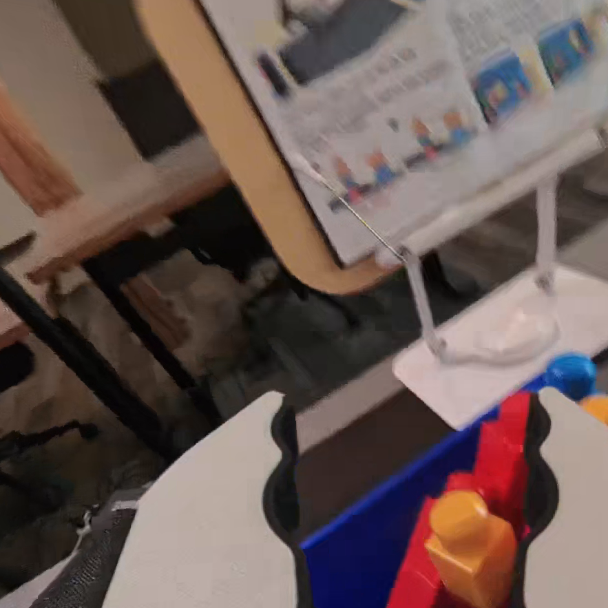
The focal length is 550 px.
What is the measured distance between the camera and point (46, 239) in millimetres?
1799

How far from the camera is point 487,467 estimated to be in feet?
0.936

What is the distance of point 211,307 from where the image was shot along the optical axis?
119.87 inches

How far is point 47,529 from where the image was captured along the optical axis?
6.433 feet

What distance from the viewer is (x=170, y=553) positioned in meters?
0.082

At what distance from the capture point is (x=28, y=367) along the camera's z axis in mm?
1672

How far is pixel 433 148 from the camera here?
429mm
